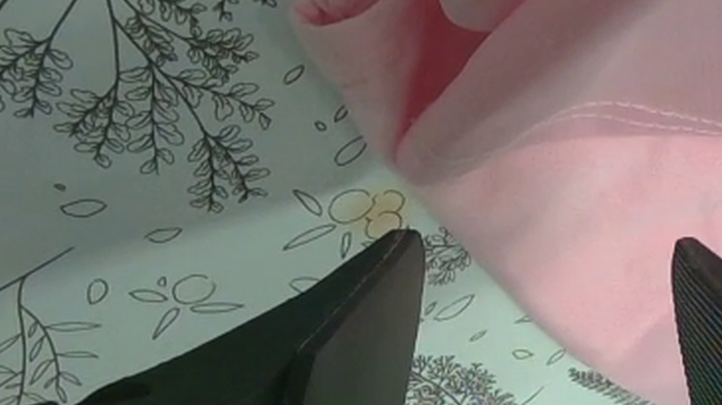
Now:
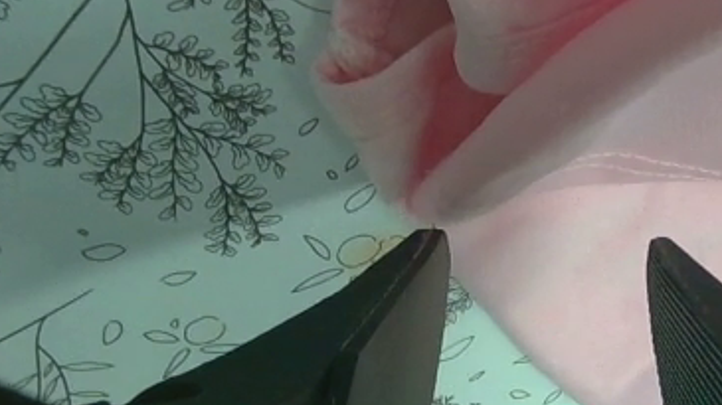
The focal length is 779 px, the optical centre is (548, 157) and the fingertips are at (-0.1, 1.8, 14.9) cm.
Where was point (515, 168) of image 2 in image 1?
[510, 113]
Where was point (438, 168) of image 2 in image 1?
[424, 115]
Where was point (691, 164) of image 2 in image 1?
[693, 115]
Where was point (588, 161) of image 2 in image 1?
[584, 110]
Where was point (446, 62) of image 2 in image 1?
[430, 0]
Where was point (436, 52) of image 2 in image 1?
out of view
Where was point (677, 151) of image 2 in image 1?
[678, 99]
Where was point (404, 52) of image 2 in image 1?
out of view
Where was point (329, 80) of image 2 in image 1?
[309, 21]
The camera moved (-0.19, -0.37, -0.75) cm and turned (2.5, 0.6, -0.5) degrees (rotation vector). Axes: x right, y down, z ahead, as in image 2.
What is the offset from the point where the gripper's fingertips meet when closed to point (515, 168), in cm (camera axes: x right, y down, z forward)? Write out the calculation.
Same point in image 1: (510, 113)
Lens distortion: small
Corrected for the turn = (510, 113) rotated by (-2.5, -0.6, 0.5) degrees = (502, 147)
Shift in y = 147 - 168 = -21 px
Pixels from centre = 147 - 157 = -10 px
Depth = (focal length * move down - pixels from centre * move ahead) / shift = (779 * (-0.37) - (-10) * (-0.75)) / (-21) = (-288.23 - 7.5) / (-21) = -295.73 / (-21) = 14.1 cm
Right of the camera = (x - centre x) * depth / focal length = (515 - 548) * 14.1 / 779 = -0.6 cm
Down from the camera = (y - centre y) * depth / focal length = (168 - 157) * 14.1 / 779 = 0.2 cm
From the fingertips = (right, down, depth) - fingertips = (-0.6, 0.2, 14.1) - (-0.1, 1.8, 14.9) = (-0.5, -1.6, -0.8) cm
Between the fingers? maybe
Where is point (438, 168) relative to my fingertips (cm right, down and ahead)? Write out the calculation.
Same point in image 1: (424, 115)
Lens distortion: small, but the point shifts too little to triangulate reliably
Depth by eye ≈ 15.0 cm
Right of the camera = (x - centre x) * depth / focal length = (438 - 548) * 15.0 / 779 = -2.1 cm
Down from the camera = (y - centre y) * depth / focal length = (168 - 157) * 15.0 / 779 = 0.2 cm
From the fingertips = (right, down, depth) - fingertips = (-2.1, 0.2, 15.0) - (-0.1, 1.8, 14.9) = (-2.0, -1.6, 0.1) cm
Between the fingers? maybe
